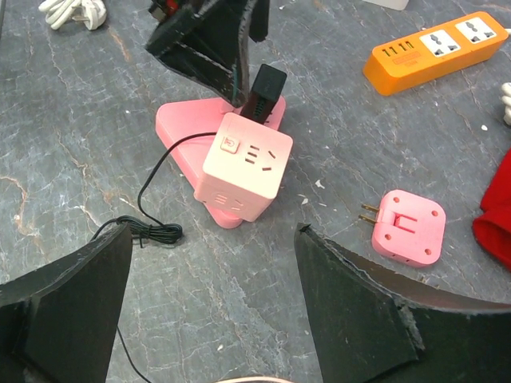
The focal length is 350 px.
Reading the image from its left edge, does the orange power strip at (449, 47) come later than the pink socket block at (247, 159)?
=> yes
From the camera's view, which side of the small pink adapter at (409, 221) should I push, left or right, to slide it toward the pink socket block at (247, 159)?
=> right
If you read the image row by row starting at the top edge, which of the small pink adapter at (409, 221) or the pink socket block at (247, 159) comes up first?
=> the pink socket block
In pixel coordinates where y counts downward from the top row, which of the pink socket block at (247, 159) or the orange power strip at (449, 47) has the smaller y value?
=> the orange power strip
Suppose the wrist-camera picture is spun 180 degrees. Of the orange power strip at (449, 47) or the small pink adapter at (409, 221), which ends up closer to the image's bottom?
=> the orange power strip
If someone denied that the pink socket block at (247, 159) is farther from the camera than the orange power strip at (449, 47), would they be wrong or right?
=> right
